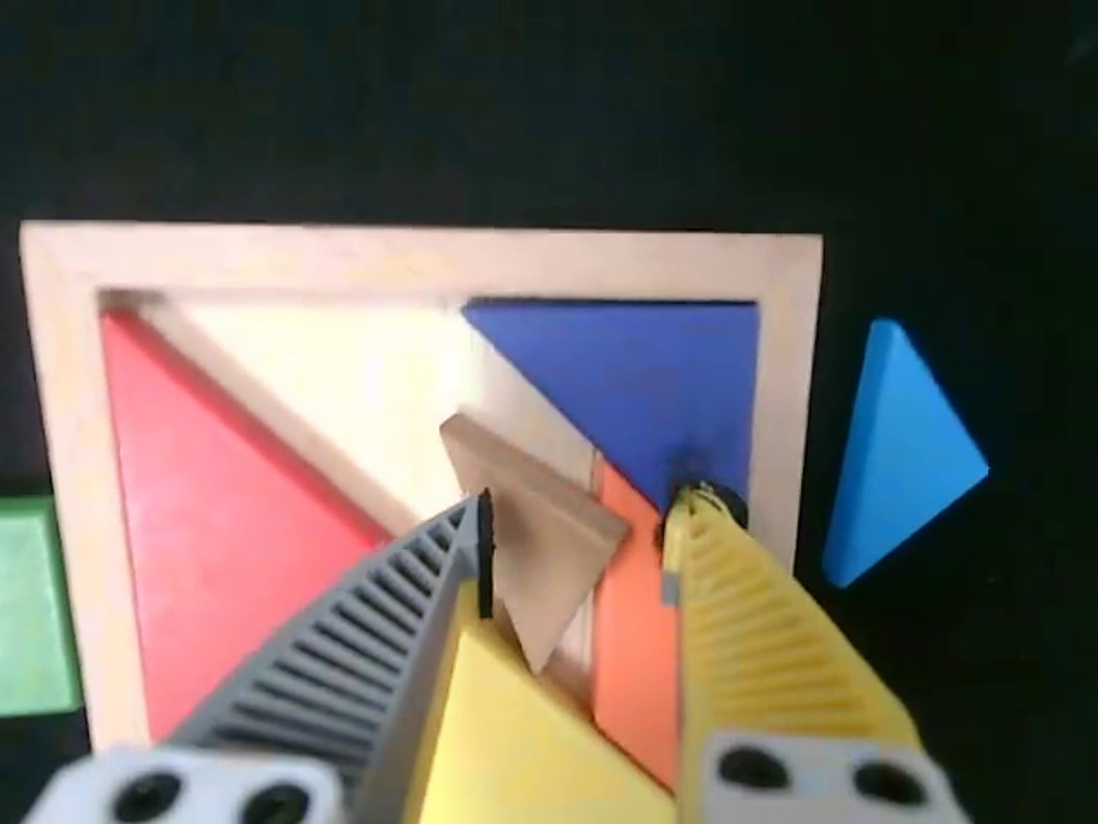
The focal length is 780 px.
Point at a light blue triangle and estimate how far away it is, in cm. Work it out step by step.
Pixel: (901, 447)
Opposite edges: (845, 449), (986, 478)
Size in the image = √((986 − 845)² + (478 − 449)²) = 144 px
True size ≈ 2.4 cm
Depth = focal length × true size / size in the image = 780 × 2.4 / 144 = 13.0 cm
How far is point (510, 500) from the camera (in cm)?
12.5
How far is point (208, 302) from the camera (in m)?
0.119
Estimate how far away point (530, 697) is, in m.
0.135
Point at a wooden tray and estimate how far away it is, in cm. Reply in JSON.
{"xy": [414, 258], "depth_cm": 11.6}
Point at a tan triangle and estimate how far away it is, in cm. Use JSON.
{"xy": [536, 557], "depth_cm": 12.7}
